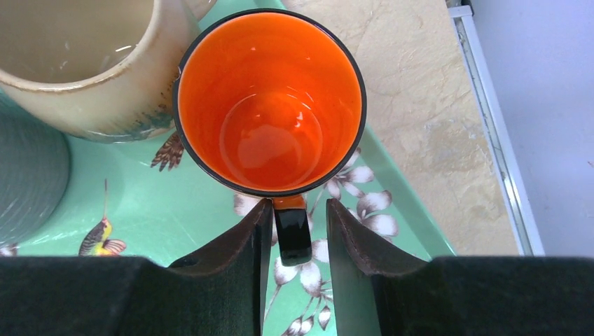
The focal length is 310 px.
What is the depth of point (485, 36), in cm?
27.2
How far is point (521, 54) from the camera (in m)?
0.244
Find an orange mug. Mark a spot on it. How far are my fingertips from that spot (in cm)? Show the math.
Where the fingertips would meet: at (299, 204), depth ≈ 15.0 cm
Orange mug: at (270, 105), depth ≈ 15.5 cm
Forward = object depth − fingertip depth = 15.5 − 15.0 = 0.5 cm
Right of the fingertips ≈ -1.5 cm
Down from the fingertips ≈ -5.0 cm
Total distance = √(forward² + right² + down²) = √(0.5² + (-1.5)² + (-5.0)²) = 5.2 cm
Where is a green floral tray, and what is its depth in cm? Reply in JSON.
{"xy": [175, 209], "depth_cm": 20.7}
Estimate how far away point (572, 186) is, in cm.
23.1
